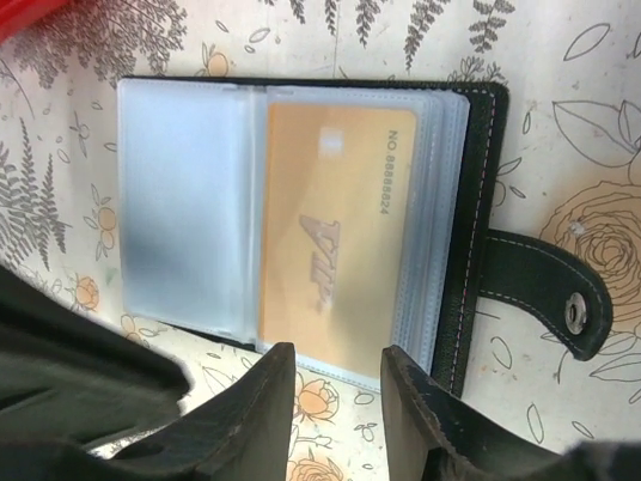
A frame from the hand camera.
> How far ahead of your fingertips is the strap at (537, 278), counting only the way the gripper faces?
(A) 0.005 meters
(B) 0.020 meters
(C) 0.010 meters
B
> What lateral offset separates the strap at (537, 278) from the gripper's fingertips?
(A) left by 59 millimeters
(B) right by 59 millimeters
B
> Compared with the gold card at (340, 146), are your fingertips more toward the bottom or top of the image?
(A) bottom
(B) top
A
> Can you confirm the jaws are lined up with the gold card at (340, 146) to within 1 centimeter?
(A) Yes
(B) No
B
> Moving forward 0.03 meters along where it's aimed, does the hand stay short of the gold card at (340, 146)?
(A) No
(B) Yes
B
